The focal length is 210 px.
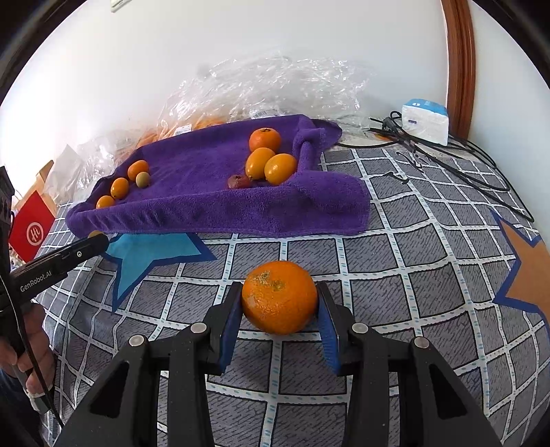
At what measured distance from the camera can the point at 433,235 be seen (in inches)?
5.28

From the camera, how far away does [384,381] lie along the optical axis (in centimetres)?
4.8

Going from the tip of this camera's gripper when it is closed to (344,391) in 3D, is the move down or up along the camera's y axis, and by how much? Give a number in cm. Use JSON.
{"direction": "down", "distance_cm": 4.7}

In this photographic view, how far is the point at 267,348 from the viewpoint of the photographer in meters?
0.11

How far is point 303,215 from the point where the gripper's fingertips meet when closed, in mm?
62

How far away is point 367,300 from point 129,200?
0.32m

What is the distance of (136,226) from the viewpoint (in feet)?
0.63

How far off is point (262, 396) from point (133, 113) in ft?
2.23

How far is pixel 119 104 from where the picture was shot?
0.40 metres

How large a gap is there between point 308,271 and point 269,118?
0.849ft

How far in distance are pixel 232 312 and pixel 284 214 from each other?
91mm

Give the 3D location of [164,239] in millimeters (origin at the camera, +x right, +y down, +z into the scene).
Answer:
(-115, 5, 191)

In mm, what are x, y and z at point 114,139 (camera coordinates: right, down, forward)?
(-384, -221, 347)

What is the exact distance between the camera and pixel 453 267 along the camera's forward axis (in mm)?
111

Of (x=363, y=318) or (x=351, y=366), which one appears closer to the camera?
(x=351, y=366)

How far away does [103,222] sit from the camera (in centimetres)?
19.8

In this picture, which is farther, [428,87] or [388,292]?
[428,87]

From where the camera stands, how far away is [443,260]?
0.389 feet

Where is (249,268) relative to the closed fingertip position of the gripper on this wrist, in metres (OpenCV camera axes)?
(-0.023, -0.011, 0.025)

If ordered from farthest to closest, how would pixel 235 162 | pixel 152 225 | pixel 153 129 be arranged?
1. pixel 153 129
2. pixel 235 162
3. pixel 152 225

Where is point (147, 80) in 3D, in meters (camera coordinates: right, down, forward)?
(-0.343, -0.399, 0.360)

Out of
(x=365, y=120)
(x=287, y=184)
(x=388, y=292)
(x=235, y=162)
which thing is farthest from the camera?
(x=365, y=120)

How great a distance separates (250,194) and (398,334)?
14.0cm

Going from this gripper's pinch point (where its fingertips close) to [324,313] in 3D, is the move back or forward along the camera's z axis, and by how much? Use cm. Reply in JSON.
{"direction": "back", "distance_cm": 3.6}

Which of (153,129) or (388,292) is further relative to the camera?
(153,129)

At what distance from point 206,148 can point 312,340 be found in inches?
12.92

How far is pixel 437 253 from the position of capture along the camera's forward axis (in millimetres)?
125
